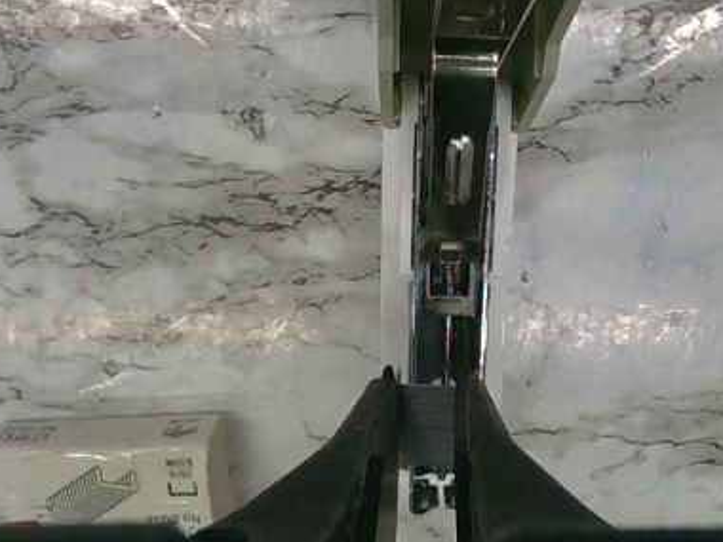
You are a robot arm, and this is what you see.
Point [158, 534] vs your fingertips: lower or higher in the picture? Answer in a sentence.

Point [158, 534] is lower in the picture.

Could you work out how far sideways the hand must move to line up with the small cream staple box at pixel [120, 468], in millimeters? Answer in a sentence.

The sideways correction needed to align the end effector with the small cream staple box at pixel [120, 468] is 73 millimeters to the left.

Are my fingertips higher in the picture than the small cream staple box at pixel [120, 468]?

Yes.

